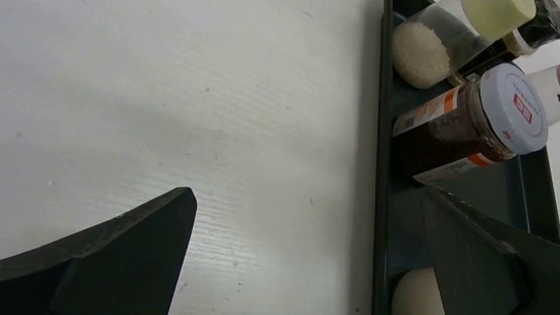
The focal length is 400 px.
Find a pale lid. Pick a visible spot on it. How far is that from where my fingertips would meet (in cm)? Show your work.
Where the fingertips would meet: pixel (306, 197), depth ≈ 14.9 cm
Pale lid: pixel (513, 108), depth ≈ 24.7 cm
Forward = object depth - fingertip depth = 24.7 - 14.9 = 9.8 cm
Right of the fingertips ≈ 12.7 cm
Down from the fingertips ≈ -4.4 cm
Distance = √(forward² + right² + down²) = √(9.8² + 12.7² + (-4.4)²) = 16.6 cm
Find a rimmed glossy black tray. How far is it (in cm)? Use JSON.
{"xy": [513, 192], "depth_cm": 40.7}
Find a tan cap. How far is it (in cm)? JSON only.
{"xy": [497, 1], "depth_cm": 27.9}
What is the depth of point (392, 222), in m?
0.289
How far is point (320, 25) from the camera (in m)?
0.312
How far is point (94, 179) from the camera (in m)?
0.185
